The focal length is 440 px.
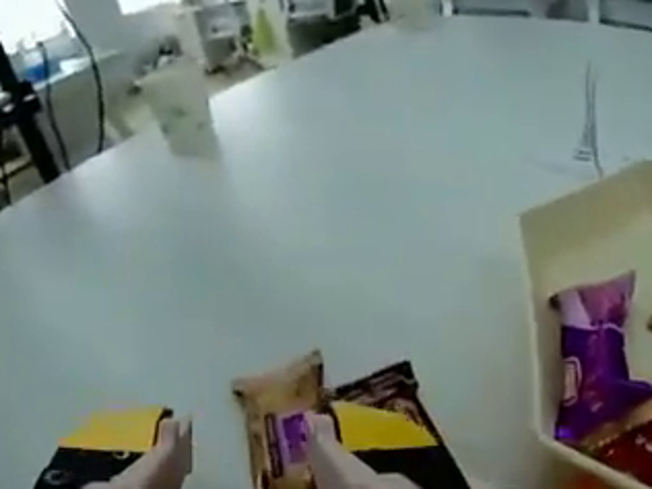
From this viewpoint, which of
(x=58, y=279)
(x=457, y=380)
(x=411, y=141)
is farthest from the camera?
(x=411, y=141)

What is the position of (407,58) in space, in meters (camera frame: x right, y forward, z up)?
(0.123, 0.573, 0.257)

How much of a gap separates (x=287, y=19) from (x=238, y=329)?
3.64 m

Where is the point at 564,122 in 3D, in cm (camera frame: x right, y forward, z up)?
(21.5, 33.5, 10.0)

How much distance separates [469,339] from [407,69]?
43.3 cm

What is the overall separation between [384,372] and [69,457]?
0.12 meters

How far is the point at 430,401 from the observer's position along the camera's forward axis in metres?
0.16

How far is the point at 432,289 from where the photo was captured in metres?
0.21

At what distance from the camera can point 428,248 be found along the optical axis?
241 mm

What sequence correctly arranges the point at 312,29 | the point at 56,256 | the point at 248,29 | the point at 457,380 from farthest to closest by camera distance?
the point at 248,29
the point at 312,29
the point at 56,256
the point at 457,380

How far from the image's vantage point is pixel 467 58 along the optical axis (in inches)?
20.85

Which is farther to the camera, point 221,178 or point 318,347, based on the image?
point 221,178

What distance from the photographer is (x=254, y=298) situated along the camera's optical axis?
23.1 cm

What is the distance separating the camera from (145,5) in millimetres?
4021

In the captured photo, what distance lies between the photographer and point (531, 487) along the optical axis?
0.406 ft

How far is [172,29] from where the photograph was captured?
434.7 centimetres

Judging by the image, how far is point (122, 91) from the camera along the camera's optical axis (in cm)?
413.3

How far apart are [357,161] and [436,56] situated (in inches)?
12.61

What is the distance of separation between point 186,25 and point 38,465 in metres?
4.71

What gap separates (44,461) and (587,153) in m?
0.39

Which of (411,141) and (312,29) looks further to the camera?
(312,29)

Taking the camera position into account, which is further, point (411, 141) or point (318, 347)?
point (411, 141)

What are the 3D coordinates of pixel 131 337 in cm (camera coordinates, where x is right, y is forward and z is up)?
(-10.3, 21.6, -5.2)
